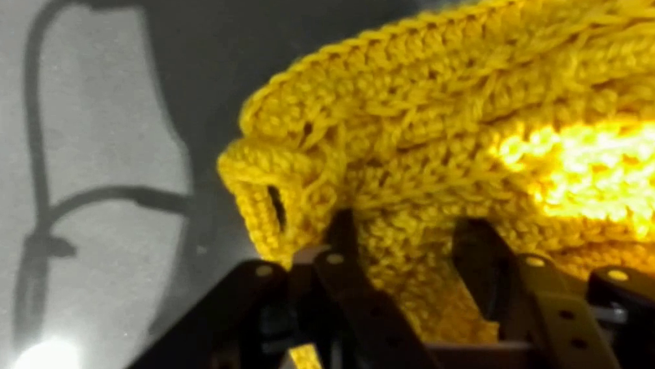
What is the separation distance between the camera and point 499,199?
0.154 metres

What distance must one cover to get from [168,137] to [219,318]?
4.43 inches

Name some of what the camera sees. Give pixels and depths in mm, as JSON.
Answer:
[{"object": "cloth", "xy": [459, 118], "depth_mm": 148}]

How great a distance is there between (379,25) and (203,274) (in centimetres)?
12.4

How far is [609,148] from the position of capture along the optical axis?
0.145 metres

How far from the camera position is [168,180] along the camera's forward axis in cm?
19.5

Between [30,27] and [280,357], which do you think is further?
[30,27]

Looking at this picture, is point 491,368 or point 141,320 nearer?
point 491,368

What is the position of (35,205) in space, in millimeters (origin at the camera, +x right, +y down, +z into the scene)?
(-120, 9, 196)

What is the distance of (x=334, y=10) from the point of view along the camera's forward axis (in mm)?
188

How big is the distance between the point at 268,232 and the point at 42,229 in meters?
0.099

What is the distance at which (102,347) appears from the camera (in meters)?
0.203

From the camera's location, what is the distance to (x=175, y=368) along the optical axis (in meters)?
0.086

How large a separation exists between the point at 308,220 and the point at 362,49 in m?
0.058

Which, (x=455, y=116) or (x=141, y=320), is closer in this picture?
(x=455, y=116)

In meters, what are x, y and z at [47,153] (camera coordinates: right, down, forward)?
(-0.114, -0.013, 0.194)

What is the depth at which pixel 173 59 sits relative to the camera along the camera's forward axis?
190 millimetres

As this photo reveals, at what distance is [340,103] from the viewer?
15.2 centimetres
